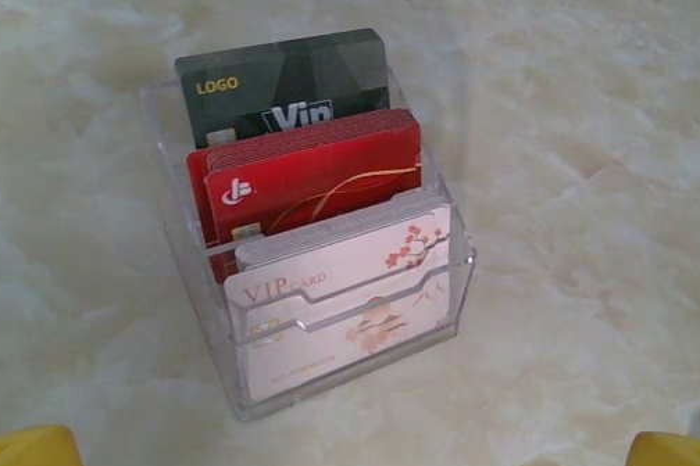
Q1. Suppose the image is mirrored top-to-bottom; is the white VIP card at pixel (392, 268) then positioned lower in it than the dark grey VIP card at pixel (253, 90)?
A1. no

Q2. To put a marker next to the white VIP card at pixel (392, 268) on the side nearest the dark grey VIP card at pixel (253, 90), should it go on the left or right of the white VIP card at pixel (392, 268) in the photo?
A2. left

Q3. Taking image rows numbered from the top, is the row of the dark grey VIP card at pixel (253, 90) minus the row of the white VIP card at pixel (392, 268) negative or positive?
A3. negative

